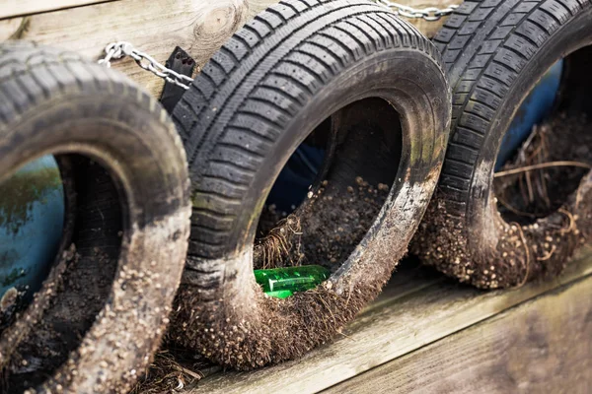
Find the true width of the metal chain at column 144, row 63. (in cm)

Approximately 2.2 cm.

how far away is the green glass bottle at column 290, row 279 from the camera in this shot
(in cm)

Estimated at 204.0 cm.

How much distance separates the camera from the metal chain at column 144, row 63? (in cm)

Its depth is about 188.1 cm.

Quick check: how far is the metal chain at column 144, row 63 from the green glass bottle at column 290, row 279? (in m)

I'd say 0.454 m.

